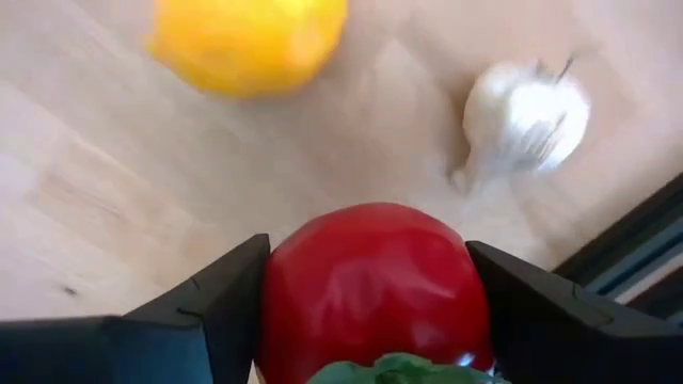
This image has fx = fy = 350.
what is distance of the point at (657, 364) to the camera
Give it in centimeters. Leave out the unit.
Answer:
5.1
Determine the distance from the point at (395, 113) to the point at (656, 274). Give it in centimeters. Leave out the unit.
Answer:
17.0
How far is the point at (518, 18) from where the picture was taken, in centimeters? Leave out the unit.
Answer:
14.5
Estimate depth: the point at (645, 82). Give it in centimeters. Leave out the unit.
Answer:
15.6
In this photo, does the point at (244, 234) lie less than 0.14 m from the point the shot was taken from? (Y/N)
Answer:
N.
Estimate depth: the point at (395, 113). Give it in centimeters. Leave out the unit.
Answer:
15.7
